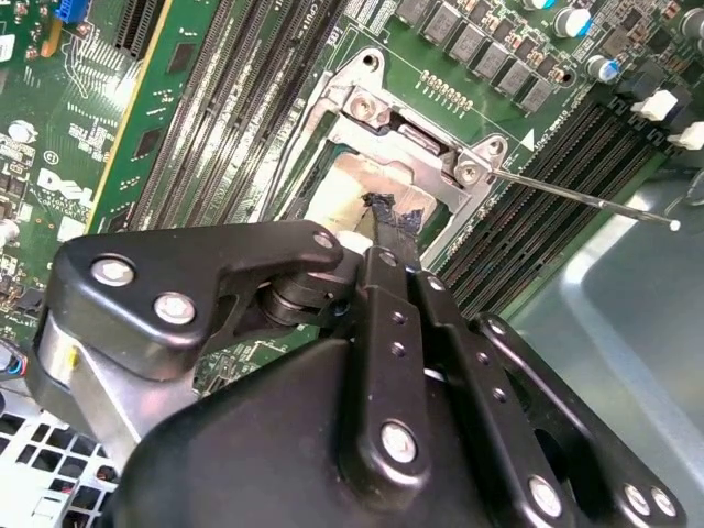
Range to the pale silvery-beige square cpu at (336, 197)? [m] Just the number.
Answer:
0.163
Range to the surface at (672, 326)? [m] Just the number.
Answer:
0.145
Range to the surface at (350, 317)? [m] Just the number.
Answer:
0.102
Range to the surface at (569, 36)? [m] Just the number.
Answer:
0.137
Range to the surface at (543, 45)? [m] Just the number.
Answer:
0.144
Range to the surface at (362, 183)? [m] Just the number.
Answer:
0.160
